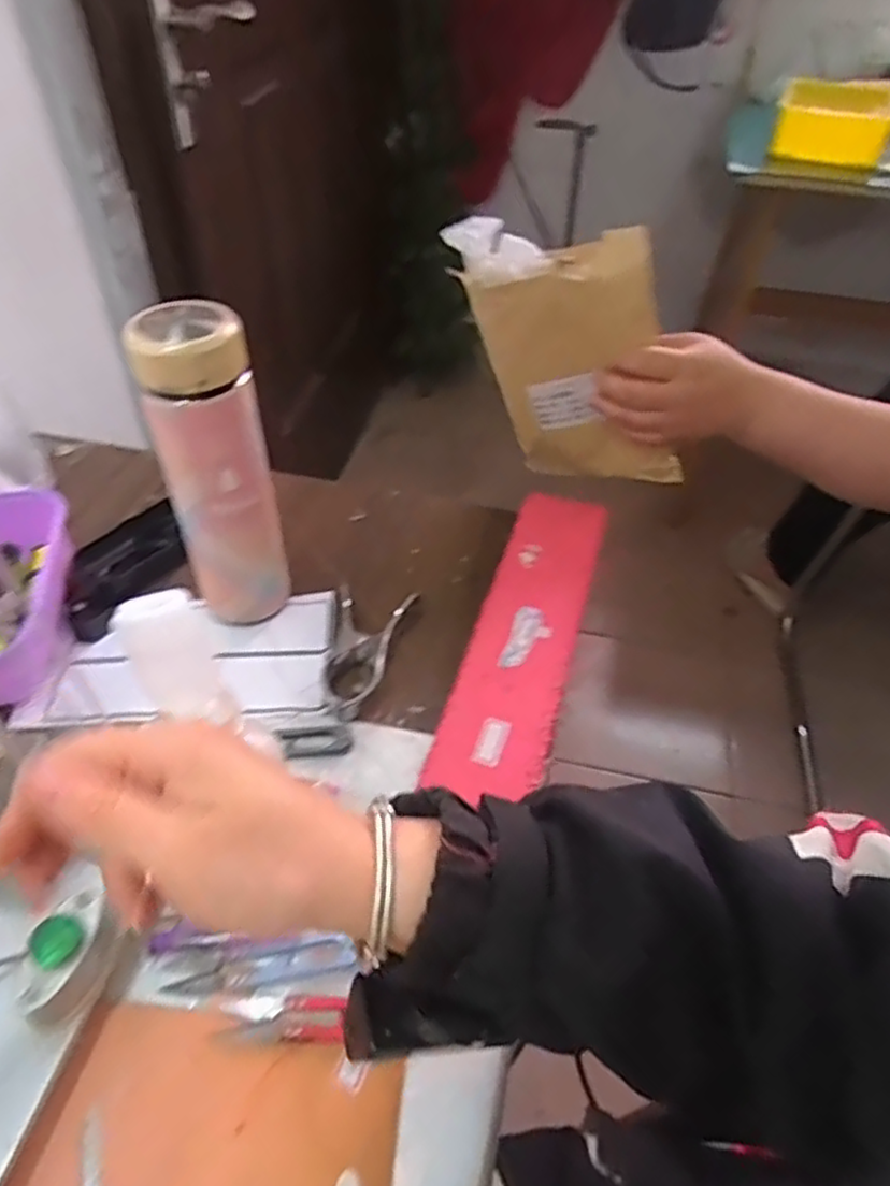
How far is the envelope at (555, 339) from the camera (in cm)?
62.4
